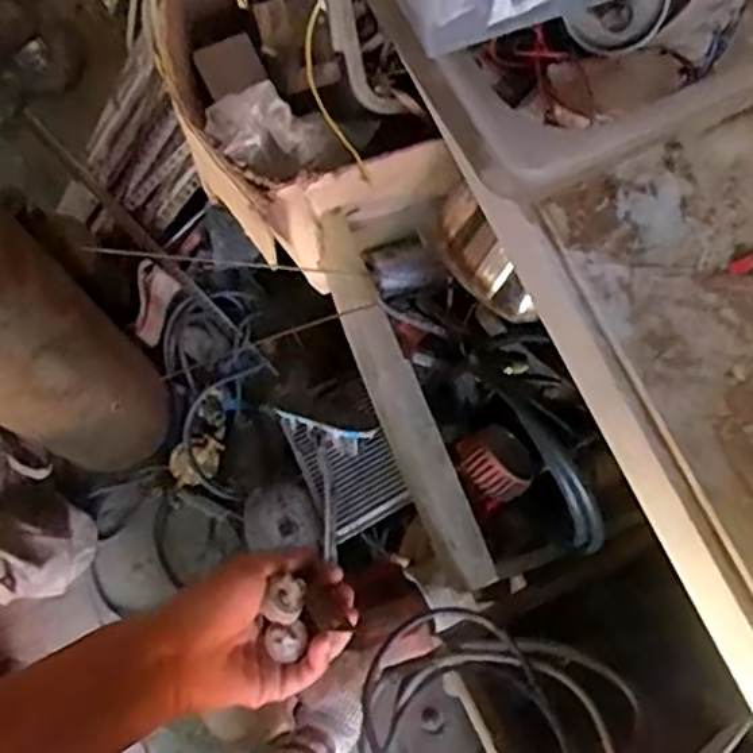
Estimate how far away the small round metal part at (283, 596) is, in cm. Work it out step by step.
Edge pixels: (286, 573), (285, 626)
True span ≈ 3.1 cm
Span in the image = √((286 - 285)² + (626 - 573)²) = 53 px
Focal length ≈ 800 px
Distance from the camera = focal length × true span / span in the image = 800 × 3.1 / 53 = 46.8 cm
